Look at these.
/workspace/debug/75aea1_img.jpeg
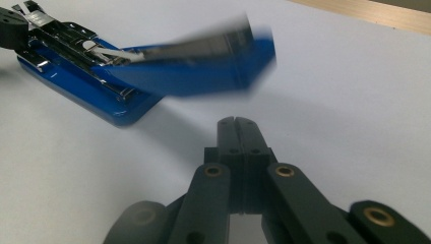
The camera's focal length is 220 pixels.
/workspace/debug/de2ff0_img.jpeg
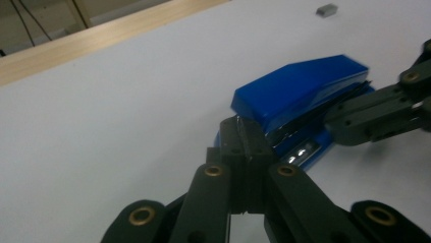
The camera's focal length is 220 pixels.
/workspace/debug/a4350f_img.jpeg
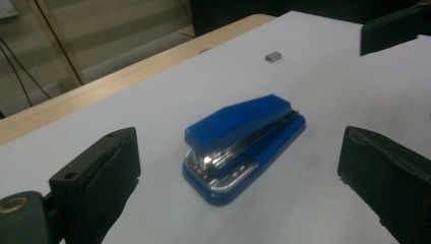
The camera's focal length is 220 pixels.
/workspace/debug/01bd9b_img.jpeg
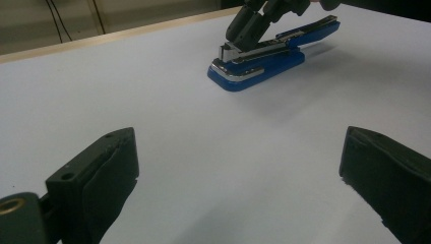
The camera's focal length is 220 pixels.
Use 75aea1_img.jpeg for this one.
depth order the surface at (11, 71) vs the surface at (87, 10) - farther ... The surface at (87, 10).
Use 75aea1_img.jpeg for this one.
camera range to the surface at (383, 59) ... 18 cm.
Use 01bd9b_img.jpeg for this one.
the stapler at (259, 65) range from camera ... 26 cm.
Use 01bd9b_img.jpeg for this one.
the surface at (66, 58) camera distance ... 31 cm.
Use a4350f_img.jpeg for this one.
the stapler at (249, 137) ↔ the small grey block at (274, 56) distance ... 20 cm.
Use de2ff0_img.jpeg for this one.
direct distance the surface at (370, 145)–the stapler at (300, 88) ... 9 cm.
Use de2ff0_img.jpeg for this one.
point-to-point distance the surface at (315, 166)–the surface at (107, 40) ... 29 cm.
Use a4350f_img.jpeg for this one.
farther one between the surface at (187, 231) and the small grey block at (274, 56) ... The small grey block at (274, 56).
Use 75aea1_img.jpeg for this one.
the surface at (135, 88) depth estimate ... 14 cm.
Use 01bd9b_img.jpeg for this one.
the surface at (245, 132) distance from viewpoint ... 20 cm.
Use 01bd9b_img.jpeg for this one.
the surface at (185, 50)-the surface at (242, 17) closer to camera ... The surface at (242, 17).
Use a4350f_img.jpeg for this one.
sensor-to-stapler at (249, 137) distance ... 19 cm.
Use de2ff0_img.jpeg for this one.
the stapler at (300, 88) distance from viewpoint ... 11 cm.
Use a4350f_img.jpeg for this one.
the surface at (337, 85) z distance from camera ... 29 cm.
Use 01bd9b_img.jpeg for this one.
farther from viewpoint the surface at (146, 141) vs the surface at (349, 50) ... The surface at (349, 50).
